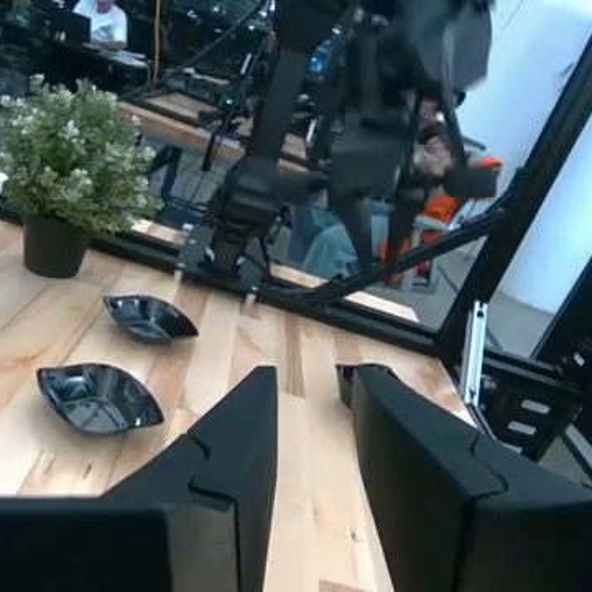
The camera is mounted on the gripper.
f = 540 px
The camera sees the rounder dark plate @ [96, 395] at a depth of 17.6 in.
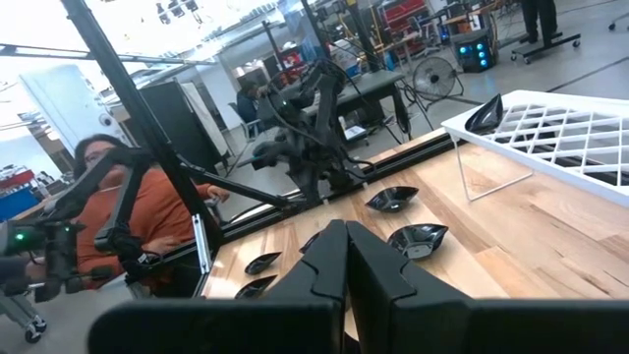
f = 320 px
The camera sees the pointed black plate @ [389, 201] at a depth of 26.7 in.
